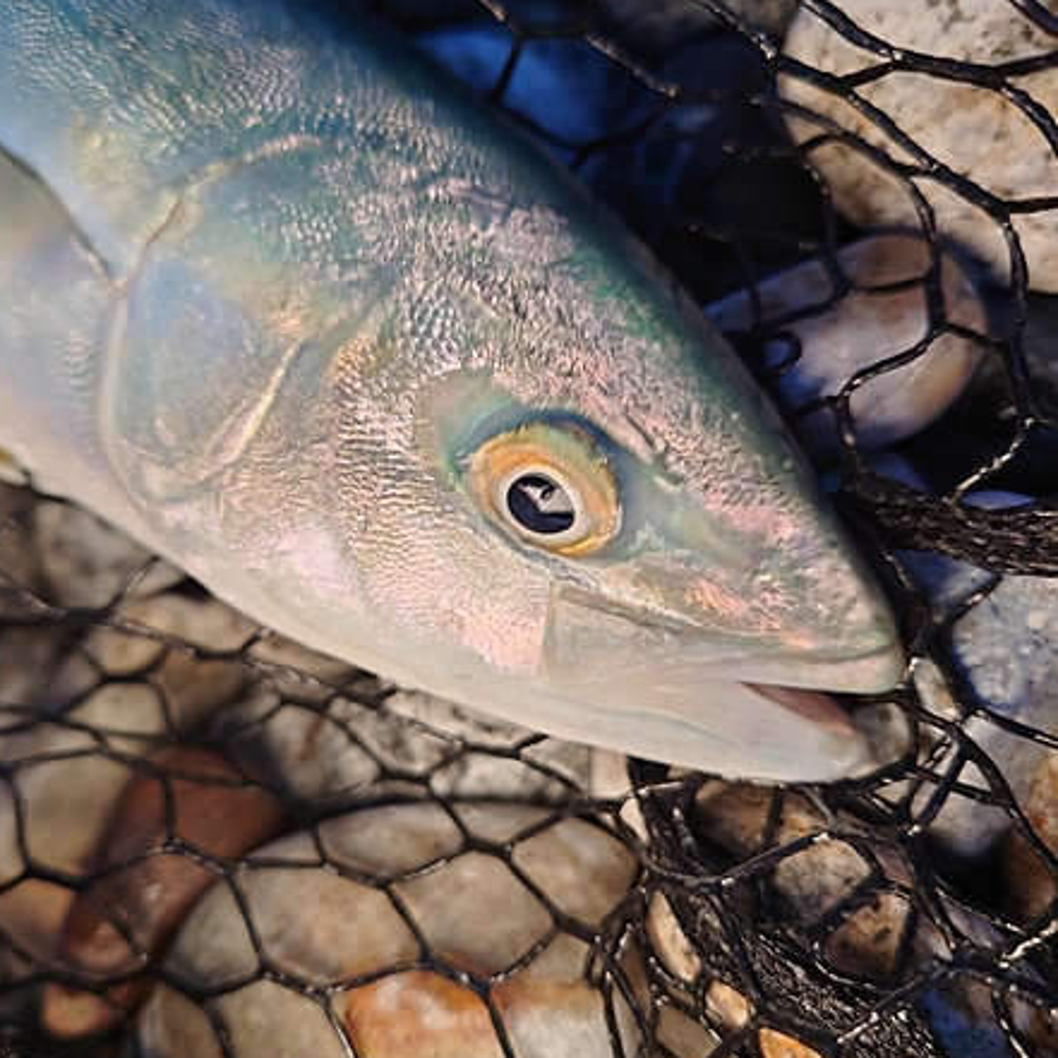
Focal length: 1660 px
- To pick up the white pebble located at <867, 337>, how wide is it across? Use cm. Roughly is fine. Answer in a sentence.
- The white pebble located at <867, 337> has a width of 2 cm.
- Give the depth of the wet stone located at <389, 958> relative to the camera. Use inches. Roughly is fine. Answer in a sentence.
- The camera sees the wet stone located at <389, 958> at a depth of 7 in.
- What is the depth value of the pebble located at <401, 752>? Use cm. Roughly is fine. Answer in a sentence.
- In camera coordinates, the pebble located at <401, 752> has a depth of 19 cm.
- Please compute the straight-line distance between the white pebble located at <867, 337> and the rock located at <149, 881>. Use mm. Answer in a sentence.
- The white pebble located at <867, 337> and the rock located at <149, 881> sit about 97 mm from each other.
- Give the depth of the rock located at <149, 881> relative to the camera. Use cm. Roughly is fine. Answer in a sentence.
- The estimated depth of the rock located at <149, 881> from the camera is 18 cm.
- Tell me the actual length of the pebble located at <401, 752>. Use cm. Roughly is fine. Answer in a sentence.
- The estimated length of the pebble located at <401, 752> is 5 cm.
